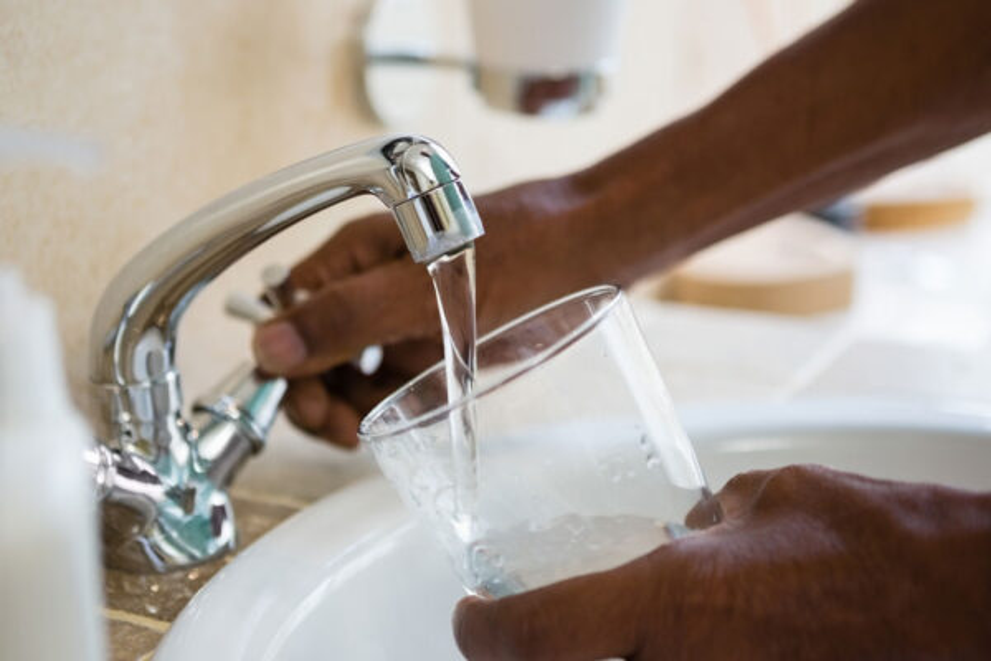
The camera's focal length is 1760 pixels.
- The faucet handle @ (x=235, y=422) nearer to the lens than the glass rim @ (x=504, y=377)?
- no
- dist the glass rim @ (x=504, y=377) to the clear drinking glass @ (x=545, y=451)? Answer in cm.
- approx. 3.2 cm
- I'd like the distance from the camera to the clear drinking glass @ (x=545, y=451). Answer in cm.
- approx. 50.2 cm
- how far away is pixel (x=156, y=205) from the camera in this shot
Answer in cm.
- approx. 66.3 cm
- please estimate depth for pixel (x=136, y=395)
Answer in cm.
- approx. 55.7 cm
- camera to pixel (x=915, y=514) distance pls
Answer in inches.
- approx. 19.1 in
